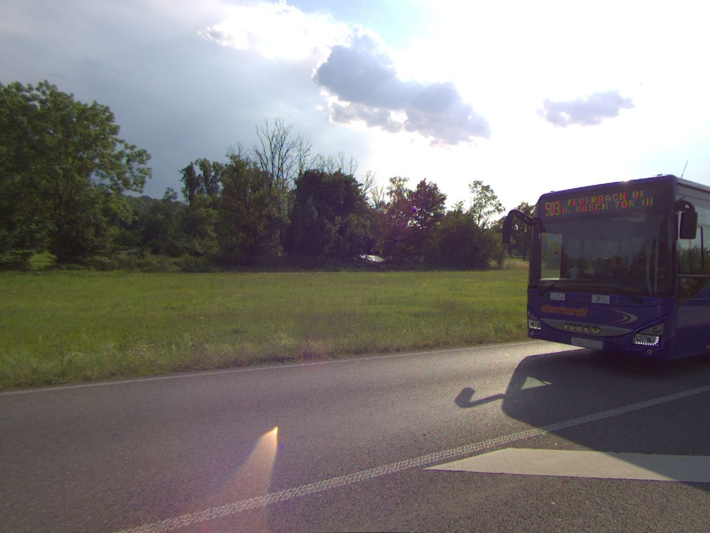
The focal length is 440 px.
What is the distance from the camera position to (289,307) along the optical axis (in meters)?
14.7

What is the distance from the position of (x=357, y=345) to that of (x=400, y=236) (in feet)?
188

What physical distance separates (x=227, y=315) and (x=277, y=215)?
34.6 metres

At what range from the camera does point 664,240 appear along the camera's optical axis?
822cm

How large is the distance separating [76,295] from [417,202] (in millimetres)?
53338

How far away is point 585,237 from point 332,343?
5.77 metres

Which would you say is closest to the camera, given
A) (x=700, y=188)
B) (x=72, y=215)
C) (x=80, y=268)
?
(x=700, y=188)

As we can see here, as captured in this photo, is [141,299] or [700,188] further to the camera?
[141,299]

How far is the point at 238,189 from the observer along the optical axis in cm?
5414

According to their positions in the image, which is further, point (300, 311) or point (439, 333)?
point (300, 311)

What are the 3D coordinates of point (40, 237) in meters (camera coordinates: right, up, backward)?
(-23.87, 2.12, -34.34)

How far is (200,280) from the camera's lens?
27965 mm

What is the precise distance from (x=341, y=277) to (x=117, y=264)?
59.5 ft

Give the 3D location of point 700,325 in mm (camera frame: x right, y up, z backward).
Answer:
(5535, -904, -6742)

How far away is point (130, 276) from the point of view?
28.5 m

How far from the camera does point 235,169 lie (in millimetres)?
54159

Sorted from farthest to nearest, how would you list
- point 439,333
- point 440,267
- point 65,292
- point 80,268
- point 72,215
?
point 440,267
point 72,215
point 80,268
point 65,292
point 439,333

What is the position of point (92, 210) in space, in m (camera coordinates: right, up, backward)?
(-22.00, 4.52, -37.87)

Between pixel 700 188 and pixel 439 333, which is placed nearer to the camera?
pixel 700 188

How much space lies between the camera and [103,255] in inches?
1395

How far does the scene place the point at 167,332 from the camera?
393 inches

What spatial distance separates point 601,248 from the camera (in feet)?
31.2

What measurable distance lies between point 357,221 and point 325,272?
25.1 m
